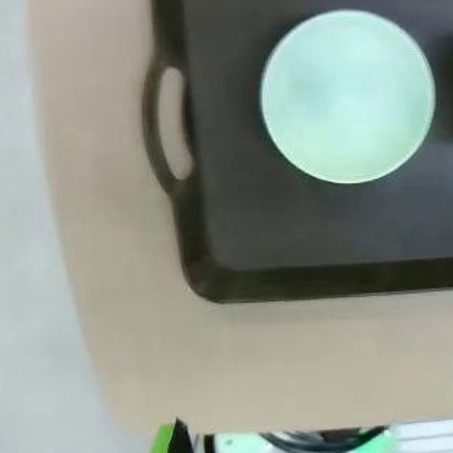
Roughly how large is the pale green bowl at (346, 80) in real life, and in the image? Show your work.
Real span ≈ 12.6 cm
Opposite edges: (347, 10), (347, 182)
Span in pixels = 182 − 10 = 172 px
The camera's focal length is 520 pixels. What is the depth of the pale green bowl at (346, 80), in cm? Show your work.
Distance = focal length × real span / span in pixels = 520 × 12.6 / 172 = 38.1 cm
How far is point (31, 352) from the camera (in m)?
1.34
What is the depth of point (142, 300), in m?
0.46
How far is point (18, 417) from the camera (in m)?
1.42
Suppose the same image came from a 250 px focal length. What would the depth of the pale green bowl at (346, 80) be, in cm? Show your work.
Distance = focal length × real span / span in pixels = 250 × 12.6 / 172 = 18.3 cm
